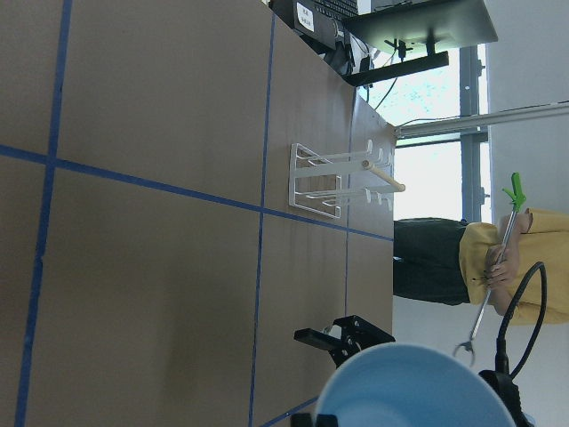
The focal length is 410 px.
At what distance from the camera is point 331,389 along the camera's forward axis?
8.80 inches

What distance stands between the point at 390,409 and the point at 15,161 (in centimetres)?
40.8

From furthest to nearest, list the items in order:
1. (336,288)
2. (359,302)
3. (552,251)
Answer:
(552,251), (359,302), (336,288)

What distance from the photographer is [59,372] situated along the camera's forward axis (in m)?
0.44

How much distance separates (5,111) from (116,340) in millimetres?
281

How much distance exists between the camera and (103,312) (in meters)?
0.49

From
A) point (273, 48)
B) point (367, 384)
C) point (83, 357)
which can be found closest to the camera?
point (367, 384)

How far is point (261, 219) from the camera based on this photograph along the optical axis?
0.77 meters

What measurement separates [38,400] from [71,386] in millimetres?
36

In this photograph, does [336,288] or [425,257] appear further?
[425,257]

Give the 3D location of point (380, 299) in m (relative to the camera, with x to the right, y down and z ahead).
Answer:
(0.304, 0.267, 1.323)

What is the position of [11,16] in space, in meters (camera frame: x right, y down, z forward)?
(-0.275, -0.200, 0.412)

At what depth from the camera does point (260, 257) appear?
76.5 centimetres

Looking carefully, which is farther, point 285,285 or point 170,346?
point 285,285

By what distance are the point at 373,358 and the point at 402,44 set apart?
46.05 inches

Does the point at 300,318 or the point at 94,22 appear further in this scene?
the point at 300,318

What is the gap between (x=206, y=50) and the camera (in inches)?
25.86

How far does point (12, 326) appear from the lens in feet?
1.33

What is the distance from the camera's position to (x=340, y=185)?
107.3 cm

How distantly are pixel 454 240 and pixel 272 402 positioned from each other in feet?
3.49

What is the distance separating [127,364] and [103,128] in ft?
0.96

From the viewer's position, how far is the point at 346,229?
1.11 metres

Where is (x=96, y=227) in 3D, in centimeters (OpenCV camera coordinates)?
(-22.2, 1.3, 48.6)
